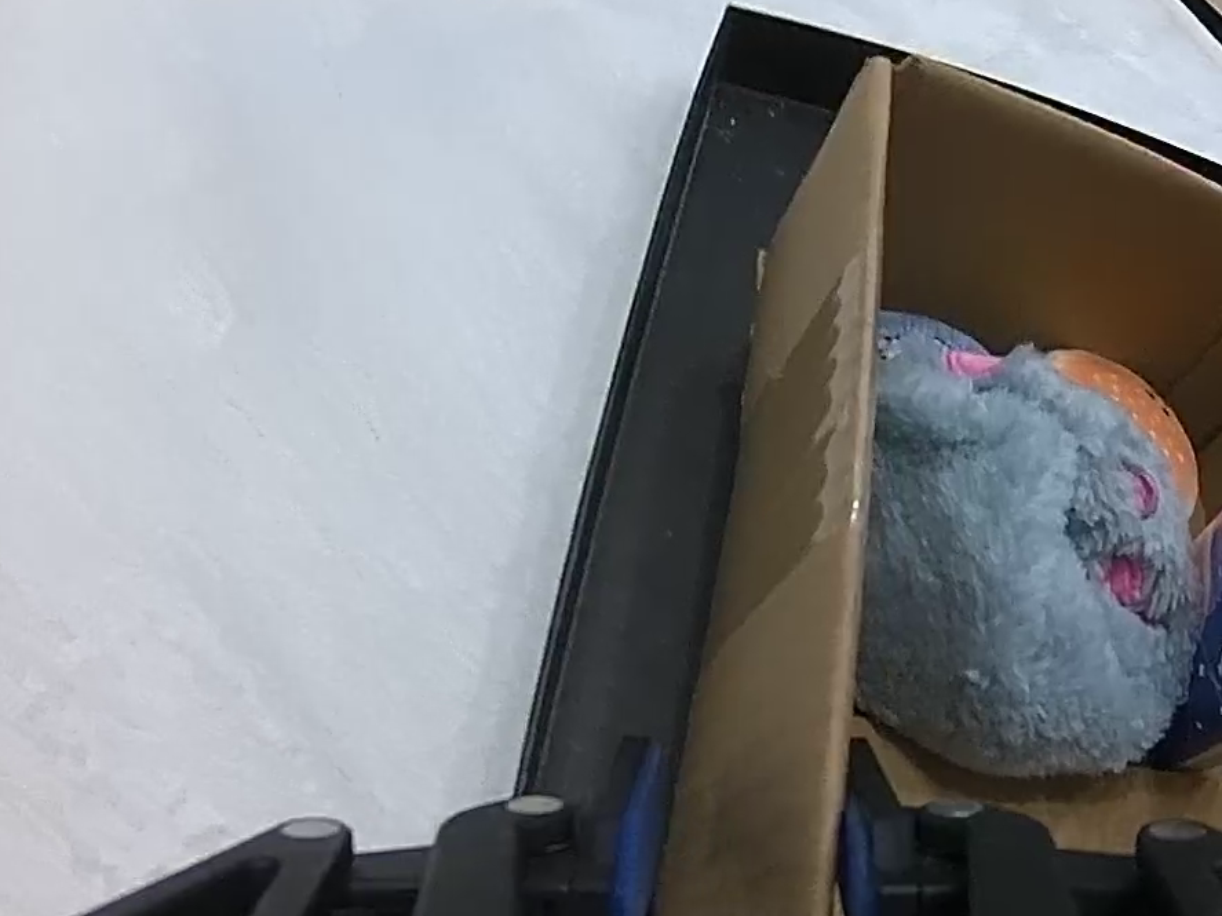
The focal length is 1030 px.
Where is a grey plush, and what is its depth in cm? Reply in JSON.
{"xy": [1003, 653], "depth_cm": 18.4}
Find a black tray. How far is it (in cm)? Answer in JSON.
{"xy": [620, 665], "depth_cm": 22.5}
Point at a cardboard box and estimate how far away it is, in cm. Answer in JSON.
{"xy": [956, 199], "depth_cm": 23.3}
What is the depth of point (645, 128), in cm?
33.3
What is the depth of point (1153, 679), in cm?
19.9
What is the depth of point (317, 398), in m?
0.247
